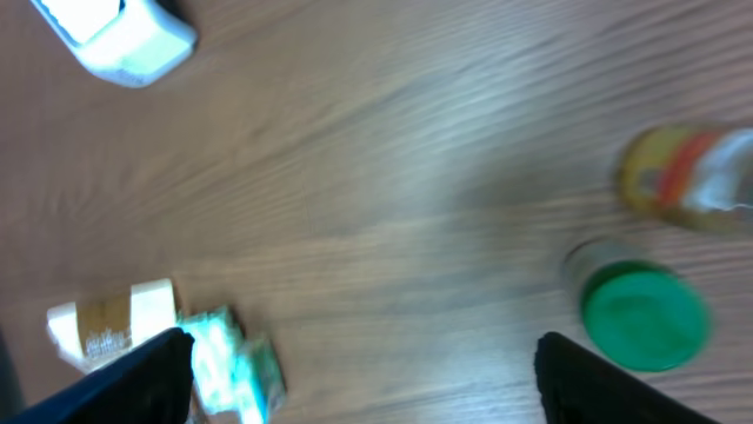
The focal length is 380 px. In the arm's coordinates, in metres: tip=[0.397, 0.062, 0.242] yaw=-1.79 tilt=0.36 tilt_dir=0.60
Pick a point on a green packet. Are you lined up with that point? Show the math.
Green packet: at (233, 360)
Where the gripper would land: (451, 198)
Gap right in the image ~ -0.199 m
Gap up in the image ~ -0.162 m
Image right, in the arm's axes = (cos(yaw), sin(yaw)) = (cos(-1.79), sin(-1.79)) = (-0.217, -0.976)
Image up, in the arm's axes = (-sin(yaw), cos(yaw)) = (0.976, -0.217)
Move = gap right * image right + gap up * image up = -0.199 * (-0.217, -0.976) + (-0.162) * (0.976, -0.217) = (-0.115, 0.229) m
New position = tip + move = (0.397, 0.062) + (-0.115, 0.229) = (0.282, 0.291) m
Distance to move = sqrt((-0.115)**2 + 0.229**2) = 0.256 m
Lined up (within 0.02 m)? 0.256 >= 0.02, so no
